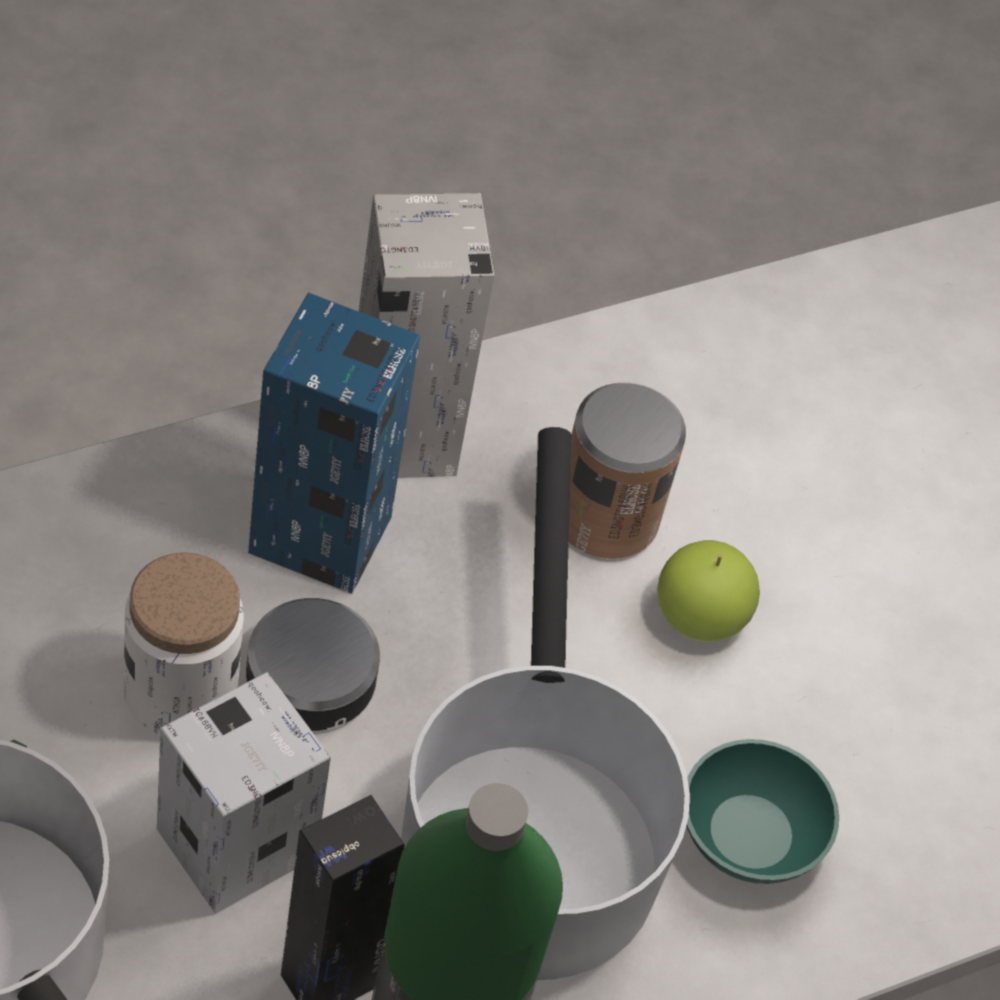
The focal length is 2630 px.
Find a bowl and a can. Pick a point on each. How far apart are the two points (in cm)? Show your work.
Bowl: at (761, 811), depth ≈ 169.3 cm
Can: at (622, 468), depth ≈ 171.0 cm
Gap across the image ≈ 23.8 cm
Depth gap = 171.0 − 169.3 = 1.7 cm
Distance = √(gap across the image² + depth gap²) = √(23.8² + 1.7²) = 23.9 cm
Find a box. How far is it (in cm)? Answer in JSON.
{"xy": [437, 303], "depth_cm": 166.4}
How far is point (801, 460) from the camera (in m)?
1.868
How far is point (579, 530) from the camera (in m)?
1.778
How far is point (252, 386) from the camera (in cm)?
265.8
